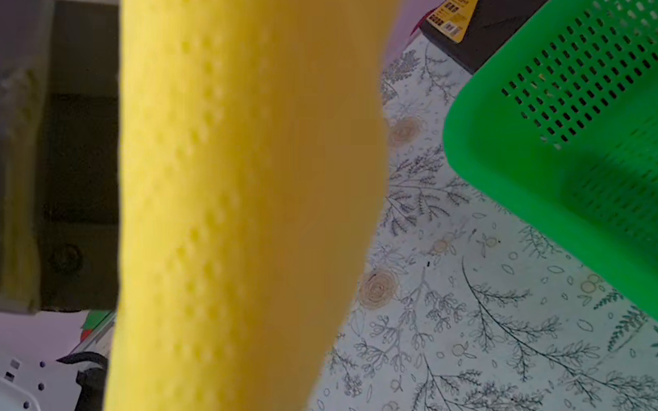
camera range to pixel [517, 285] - 46.6 cm.
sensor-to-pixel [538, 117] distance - 47.7 cm.
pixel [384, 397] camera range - 46.9 cm.
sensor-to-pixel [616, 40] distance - 47.5 cm.
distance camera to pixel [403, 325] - 49.9 cm.
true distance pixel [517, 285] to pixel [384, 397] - 12.7 cm.
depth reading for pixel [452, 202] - 54.5 cm.
